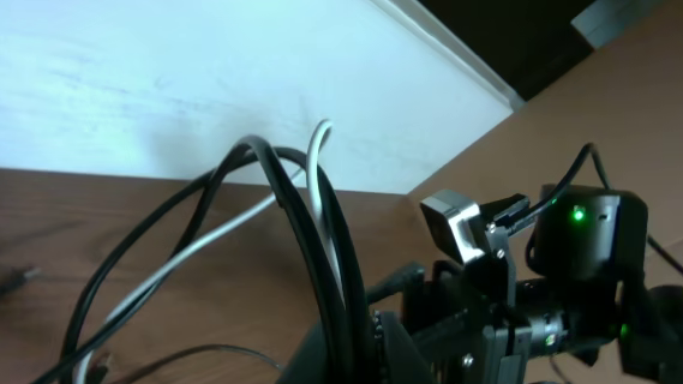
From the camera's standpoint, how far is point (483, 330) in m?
0.214

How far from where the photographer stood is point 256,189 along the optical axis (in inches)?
26.53

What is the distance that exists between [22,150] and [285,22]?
300mm

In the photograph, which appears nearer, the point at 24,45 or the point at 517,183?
the point at 24,45

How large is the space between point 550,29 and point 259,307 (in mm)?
766

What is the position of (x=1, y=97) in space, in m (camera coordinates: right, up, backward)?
(-0.299, 0.083, -0.354)

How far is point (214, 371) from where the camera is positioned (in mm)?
444

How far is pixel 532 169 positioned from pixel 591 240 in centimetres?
69.2

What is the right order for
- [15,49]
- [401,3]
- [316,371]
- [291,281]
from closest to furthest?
[316,371] → [15,49] → [401,3] → [291,281]

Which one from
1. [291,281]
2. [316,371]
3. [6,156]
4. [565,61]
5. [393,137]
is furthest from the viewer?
[565,61]

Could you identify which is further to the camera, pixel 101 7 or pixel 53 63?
pixel 53 63

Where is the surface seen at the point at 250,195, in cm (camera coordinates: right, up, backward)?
(-15.1, -0.5, -65.4)

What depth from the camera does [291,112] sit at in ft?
1.805

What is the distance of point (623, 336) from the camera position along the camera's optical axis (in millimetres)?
250

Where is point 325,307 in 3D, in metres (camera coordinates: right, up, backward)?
(-0.003, -0.023, -0.077)

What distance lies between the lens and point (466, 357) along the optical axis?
0.217m

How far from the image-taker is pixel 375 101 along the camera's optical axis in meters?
0.619

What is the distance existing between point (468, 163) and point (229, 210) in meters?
0.631

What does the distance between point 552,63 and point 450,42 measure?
39.1cm

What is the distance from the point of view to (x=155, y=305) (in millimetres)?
443

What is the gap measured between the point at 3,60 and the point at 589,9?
37.87 inches

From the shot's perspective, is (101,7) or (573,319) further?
(101,7)

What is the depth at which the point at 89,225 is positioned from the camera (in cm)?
44.5
